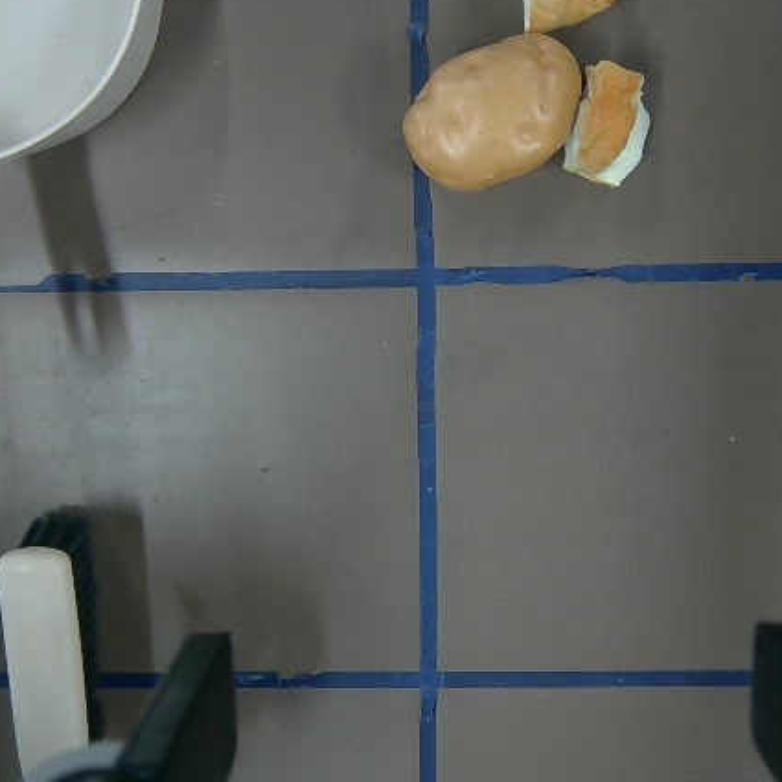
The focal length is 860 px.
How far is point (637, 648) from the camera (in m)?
0.50
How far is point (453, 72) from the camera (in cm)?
42.1
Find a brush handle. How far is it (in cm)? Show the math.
Pixel: (37, 597)
Edge pixels: (8, 663), (79, 655)
Span in pixels = sqrt((79 - 8)^2 + (663 - 655)^2) = 71 px
True span ≈ 3.7 cm
Distance = focal length * true span / span in pixels = 860 * 3.7 / 71 = 44.8 cm
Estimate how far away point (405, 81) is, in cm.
46.1
